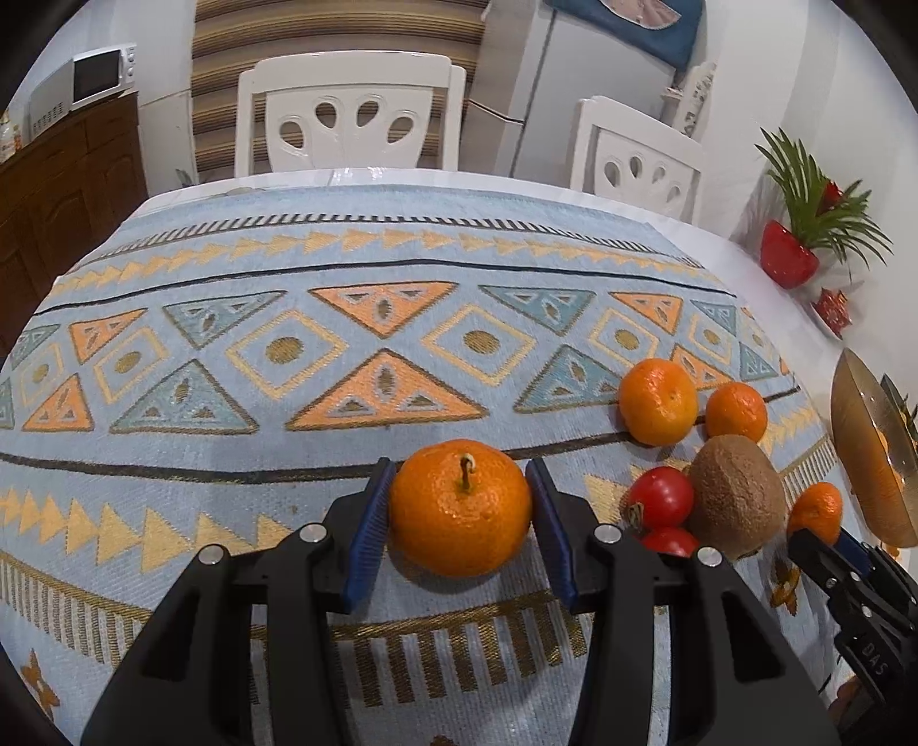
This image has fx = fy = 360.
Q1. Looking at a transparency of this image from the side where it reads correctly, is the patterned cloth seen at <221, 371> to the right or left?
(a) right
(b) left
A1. (b)

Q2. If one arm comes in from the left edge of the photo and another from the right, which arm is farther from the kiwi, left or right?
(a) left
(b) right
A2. (a)

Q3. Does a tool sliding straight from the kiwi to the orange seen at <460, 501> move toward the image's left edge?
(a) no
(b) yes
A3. (b)

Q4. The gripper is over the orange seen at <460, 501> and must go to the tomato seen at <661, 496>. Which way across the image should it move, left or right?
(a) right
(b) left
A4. (a)

